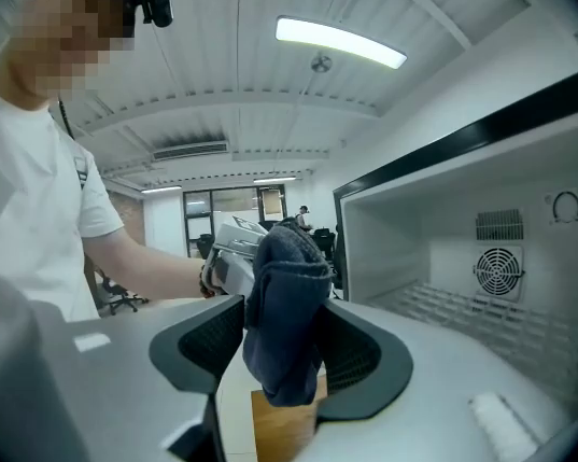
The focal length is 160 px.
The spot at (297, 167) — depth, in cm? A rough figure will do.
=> Roughly 434 cm.
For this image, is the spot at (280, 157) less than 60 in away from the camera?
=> No
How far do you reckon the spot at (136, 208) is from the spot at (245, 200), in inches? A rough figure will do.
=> I get 129 in.
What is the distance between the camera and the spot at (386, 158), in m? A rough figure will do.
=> Around 2.22 m.
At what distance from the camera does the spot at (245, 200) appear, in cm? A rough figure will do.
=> The spot at (245, 200) sits about 436 cm away.
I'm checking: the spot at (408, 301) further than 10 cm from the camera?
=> Yes
